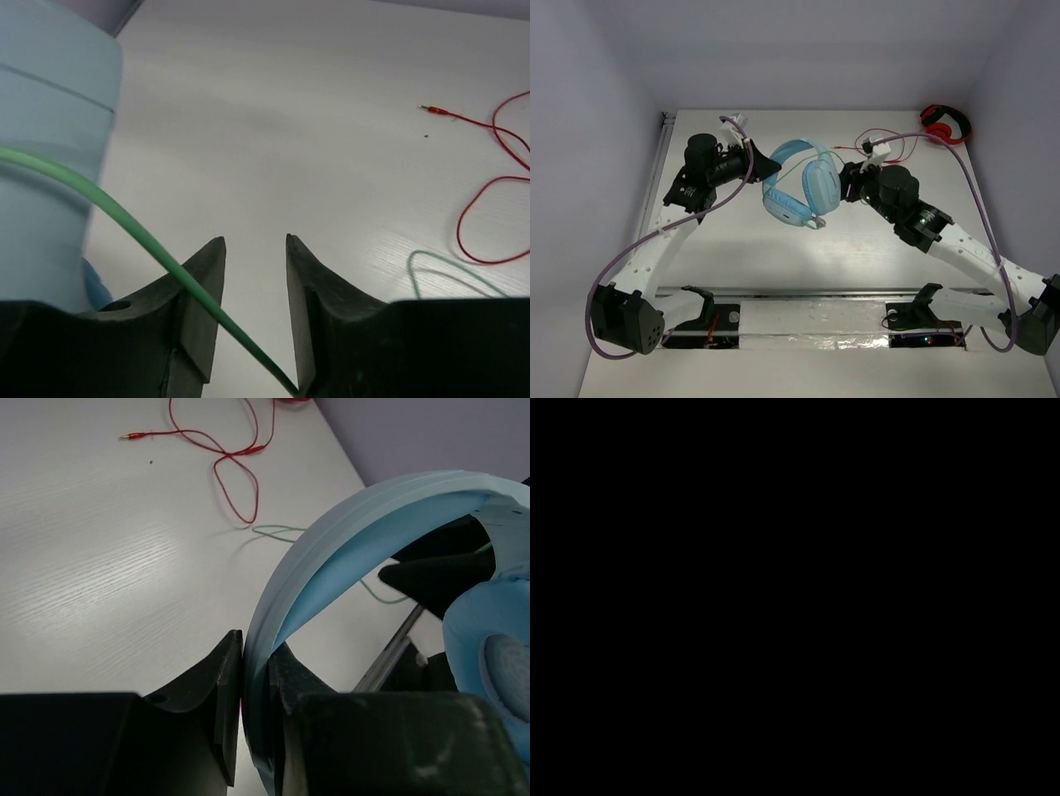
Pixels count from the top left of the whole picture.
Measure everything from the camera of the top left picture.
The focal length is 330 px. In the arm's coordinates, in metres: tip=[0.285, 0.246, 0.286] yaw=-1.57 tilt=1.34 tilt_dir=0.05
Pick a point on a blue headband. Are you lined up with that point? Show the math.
Blue headband: pixel (50, 149)
Spot straight below the gripper: (315, 316)
Gap right in the picture ≈ -0.025 m
Gap up in the picture ≈ -0.004 m
Picture right, in the arm's axes = (cos(yaw), sin(yaw)) = (cos(-1.57), sin(-1.57)) = (0.001, -1.000)
Picture up, in the arm's axes = (-sin(yaw), cos(yaw)) = (1.000, 0.001)
Move = gap right * picture right + gap up * picture up = -0.025 * (0.001, -1.000) + (-0.004) * (1.000, 0.001) = (-0.004, 0.025) m
Target = tip + move = (0.285, 0.246) + (-0.004, 0.025) = (0.281, 0.271) m
Distance to move = sqrt((-0.004)^2 + 0.025^2) = 0.025 m
Lined up (within 0.02 m)? 0.025 >= 0.02, so no
